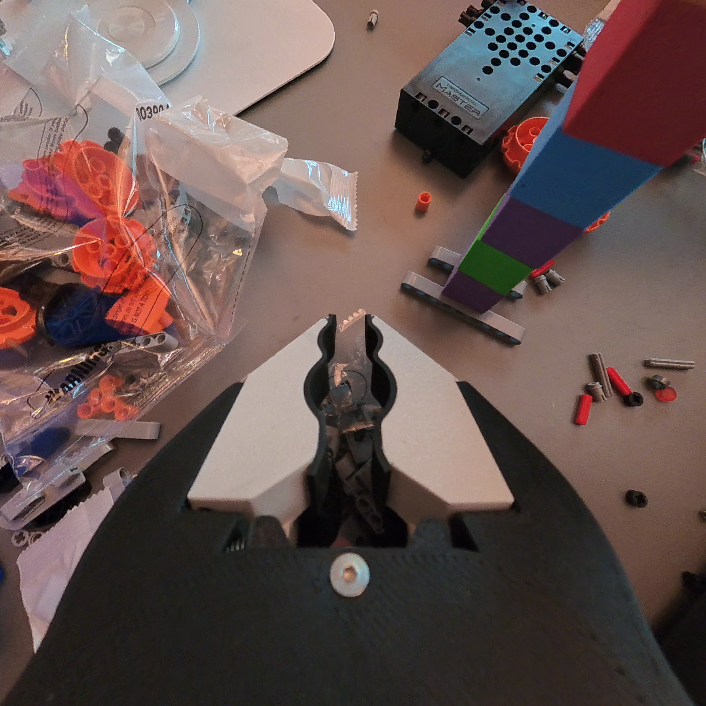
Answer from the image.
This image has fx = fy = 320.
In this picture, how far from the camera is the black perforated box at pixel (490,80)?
7.1 in
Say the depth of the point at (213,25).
8.3 in
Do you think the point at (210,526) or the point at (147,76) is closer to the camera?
The point at (210,526)
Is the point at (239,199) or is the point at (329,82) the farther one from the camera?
The point at (329,82)
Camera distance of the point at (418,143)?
7.8 in
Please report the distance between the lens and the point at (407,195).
7.6 in
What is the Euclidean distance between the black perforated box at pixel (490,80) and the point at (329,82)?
3.9 in
